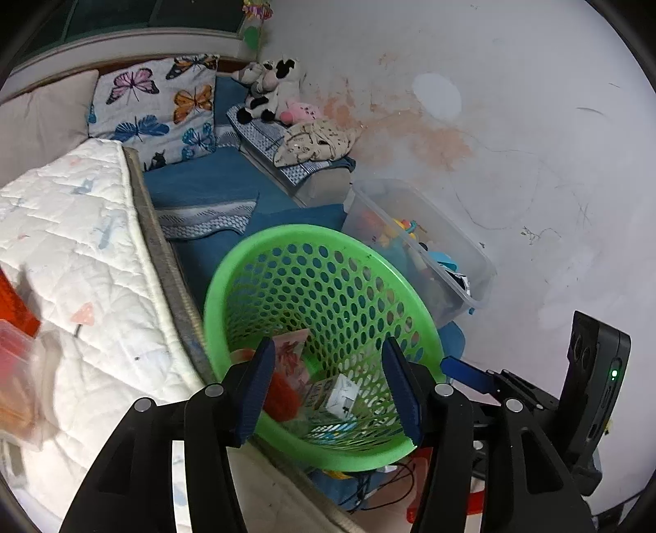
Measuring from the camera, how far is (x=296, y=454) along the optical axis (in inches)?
5.48

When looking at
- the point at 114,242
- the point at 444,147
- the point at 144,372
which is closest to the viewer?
the point at 144,372

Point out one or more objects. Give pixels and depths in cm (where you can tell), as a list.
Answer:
- small white carton [334, 395]: 32.6 cm
- green perforated basket [229, 287]: 20.2 cm
- pink packet [289, 352]: 39.5 cm
- white quilted mattress [73, 254]

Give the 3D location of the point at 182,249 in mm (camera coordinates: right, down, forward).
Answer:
(-381, -79, 581)

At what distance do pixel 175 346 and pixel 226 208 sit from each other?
66.5 centimetres

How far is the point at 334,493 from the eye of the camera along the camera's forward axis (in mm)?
356

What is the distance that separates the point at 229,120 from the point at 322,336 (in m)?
1.126

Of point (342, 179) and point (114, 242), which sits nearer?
point (114, 242)

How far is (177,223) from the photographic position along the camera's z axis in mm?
633

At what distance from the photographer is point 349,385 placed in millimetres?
350

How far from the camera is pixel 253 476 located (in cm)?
12.4

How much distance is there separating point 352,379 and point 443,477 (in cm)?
36.0

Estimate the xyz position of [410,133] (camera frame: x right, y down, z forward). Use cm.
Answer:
(28.9, -50.8, 73.9)

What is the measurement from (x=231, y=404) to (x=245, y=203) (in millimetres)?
805

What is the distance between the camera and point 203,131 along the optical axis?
34.17 inches

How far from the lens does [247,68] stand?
2.786 feet

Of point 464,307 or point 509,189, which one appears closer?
point 464,307

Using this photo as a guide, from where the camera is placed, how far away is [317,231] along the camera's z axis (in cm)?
30.7
